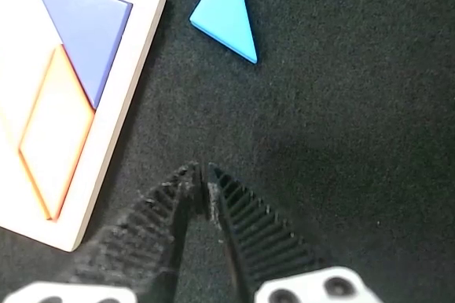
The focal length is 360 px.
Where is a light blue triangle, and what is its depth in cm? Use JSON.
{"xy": [226, 11], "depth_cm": 15.2}
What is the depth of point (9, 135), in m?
0.157
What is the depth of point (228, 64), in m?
0.160
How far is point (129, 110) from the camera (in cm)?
16.2
